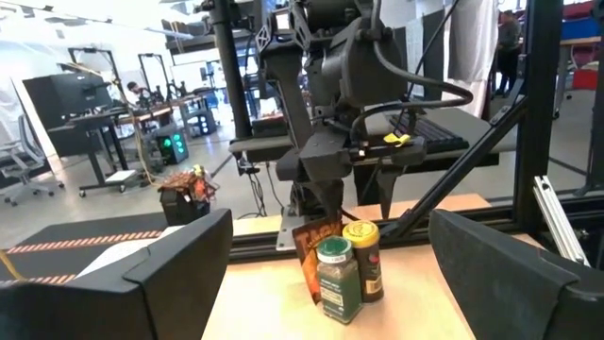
1. In three-dimensional space, how far apart are the spot at (x=560, y=131) and the spot at (x=532, y=105)? Spell it out.
thirteen feet
2. Which is farther out, the spot at (x=238, y=230) or the spot at (x=532, y=105)?
the spot at (x=238, y=230)
3. What's the camera's distance to the spot at (x=155, y=194)? Spell it out.
eleven feet
4. Estimate the true distance between the spot at (x=461, y=237) and the spot at (x=155, y=194). Spell it out.
thirteen feet
5. What depth does the camera see the spot at (x=19, y=207) at? Spell it out.
twelve feet
